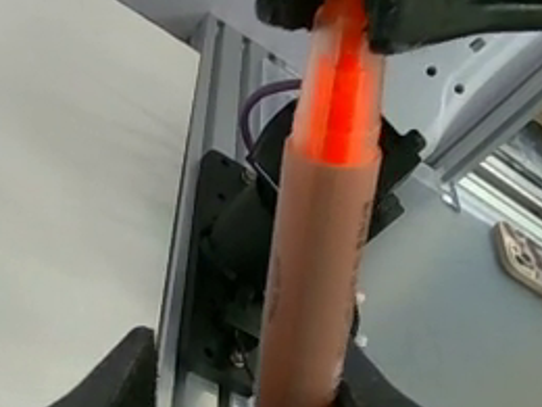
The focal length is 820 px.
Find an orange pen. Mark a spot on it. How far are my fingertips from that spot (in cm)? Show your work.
Where the fingertips would meet: pixel (230, 343), depth ≈ 14.9 cm
Orange pen: pixel (332, 153), depth ≈ 9.2 cm
Forward = object depth − fingertip depth = 9.2 − 14.9 = -5.7 cm
Right of the fingertips ≈ 1.2 cm
Down from the fingertips ≈ -2.8 cm
Total distance = √(forward² + right² + down²) = √((-5.7)² + 1.2² + (-2.8)²) = 6.5 cm
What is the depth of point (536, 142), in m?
1.111
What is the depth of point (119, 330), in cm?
45.7
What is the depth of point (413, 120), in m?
0.453
